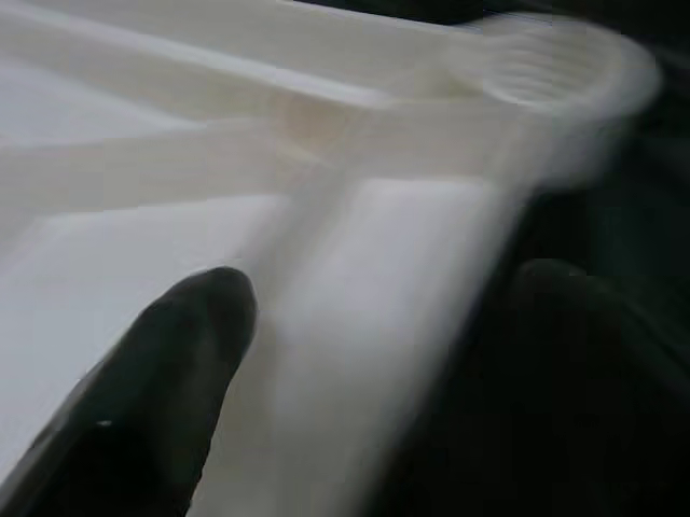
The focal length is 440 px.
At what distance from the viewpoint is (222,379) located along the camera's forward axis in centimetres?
8.2

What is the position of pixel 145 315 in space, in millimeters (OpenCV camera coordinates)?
(-32, 9, 68)

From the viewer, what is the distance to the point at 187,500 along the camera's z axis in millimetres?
63

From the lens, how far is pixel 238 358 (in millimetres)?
93

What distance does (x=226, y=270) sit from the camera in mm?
98

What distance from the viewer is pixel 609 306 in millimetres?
74

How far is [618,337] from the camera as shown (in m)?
0.069

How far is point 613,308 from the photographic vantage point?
0.240ft

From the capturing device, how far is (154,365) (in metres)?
0.061

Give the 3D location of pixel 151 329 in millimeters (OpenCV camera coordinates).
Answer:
(-30, 11, 64)

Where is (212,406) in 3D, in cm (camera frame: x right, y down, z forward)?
(-2.4, 2.6, 7.6)

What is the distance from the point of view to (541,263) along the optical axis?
0.313ft
